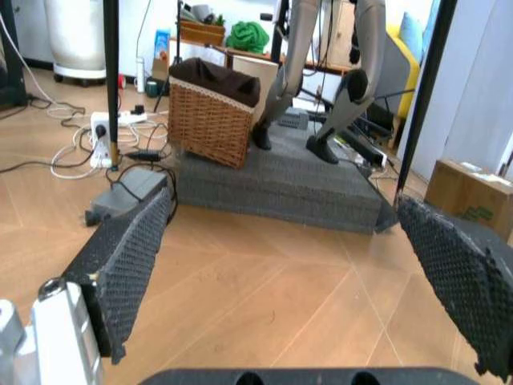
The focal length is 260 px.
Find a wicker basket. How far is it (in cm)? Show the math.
Location: (209, 123)
Endpoints: (169, 110), (248, 138)
Size in the image = √((248 − 169)² + (138 − 110)²) = 84 px
Physical size ≈ 29.0 cm
Depth = focal length × physical size ÷ size in the image = 260 × 29.0 ÷ 84 = 89.8 cm
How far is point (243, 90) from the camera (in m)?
1.257
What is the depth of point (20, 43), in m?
2.307
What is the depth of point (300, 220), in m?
0.975
